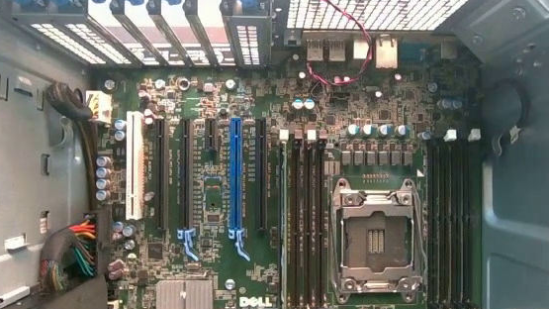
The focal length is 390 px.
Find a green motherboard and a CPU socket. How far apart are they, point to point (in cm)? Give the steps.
Green motherboard: pixel (191, 106), depth ≈ 32.5 cm
CPU socket: pixel (375, 255), depth ≈ 32.4 cm
Difference in the image plane ≈ 19.7 cm
Depth difference = 32.5 - 32.4 = 0.1 cm
Total distance = √(difference in the image plane² + depth difference²) = √(19.7² + 0.1²) = 19.7 cm
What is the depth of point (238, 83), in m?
0.327
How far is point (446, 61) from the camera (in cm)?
31.9
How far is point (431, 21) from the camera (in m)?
0.277
